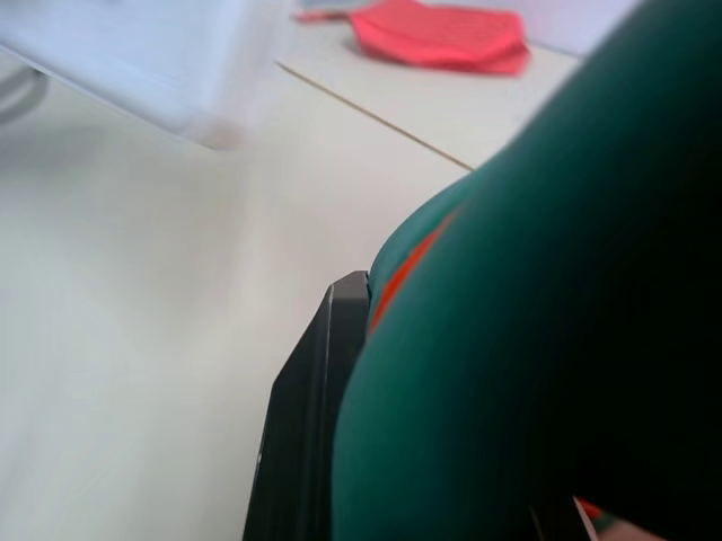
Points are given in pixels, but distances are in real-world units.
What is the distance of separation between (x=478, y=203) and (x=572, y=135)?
1.4 cm

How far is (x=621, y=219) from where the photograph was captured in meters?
0.055

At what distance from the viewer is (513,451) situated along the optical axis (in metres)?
0.061

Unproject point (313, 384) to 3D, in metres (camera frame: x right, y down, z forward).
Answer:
(-0.006, 0.017, 0.065)

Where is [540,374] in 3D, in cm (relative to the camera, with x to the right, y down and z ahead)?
(2.5, 1.4, 6.0)

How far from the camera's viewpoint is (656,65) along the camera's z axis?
51 mm

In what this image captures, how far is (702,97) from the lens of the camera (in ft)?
0.161

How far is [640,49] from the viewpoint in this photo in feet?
0.173

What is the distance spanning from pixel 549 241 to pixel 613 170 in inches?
0.43

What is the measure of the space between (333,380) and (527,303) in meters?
0.029

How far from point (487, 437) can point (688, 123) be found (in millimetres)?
45

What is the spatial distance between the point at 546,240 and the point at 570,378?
2.0cm

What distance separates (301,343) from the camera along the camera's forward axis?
2.83 inches

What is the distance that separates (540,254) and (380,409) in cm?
2.9

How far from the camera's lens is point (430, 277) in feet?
0.208

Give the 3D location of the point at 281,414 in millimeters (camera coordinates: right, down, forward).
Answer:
(-10, 21, 63)

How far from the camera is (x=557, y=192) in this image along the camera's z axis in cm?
5.4

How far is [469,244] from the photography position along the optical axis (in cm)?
6.0
